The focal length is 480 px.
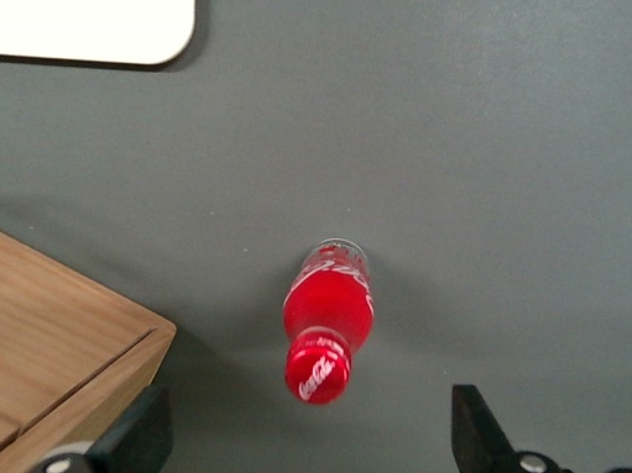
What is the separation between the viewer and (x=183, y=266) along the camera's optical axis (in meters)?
0.386

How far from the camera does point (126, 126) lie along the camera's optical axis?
37.0cm

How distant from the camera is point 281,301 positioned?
38.5 cm

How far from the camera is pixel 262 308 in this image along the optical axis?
0.388 meters

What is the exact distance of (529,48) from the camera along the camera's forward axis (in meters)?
0.341

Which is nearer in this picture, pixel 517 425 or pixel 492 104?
pixel 492 104

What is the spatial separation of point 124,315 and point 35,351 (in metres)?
0.088

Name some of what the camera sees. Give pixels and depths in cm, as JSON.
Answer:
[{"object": "coke bottle", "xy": [328, 322], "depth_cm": 23.4}]

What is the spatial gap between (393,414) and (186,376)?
0.176 meters

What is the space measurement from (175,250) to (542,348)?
30.6 centimetres

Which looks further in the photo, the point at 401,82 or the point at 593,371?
the point at 593,371

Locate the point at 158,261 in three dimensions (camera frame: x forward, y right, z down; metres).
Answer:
(0.386, -0.125, 0.020)

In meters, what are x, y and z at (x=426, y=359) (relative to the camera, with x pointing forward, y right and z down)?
(0.386, 0.090, 0.101)

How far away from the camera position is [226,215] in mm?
377

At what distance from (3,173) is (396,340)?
1.114 feet

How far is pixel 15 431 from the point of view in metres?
0.224

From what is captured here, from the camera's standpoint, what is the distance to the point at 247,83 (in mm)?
359

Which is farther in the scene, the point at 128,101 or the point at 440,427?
the point at 440,427
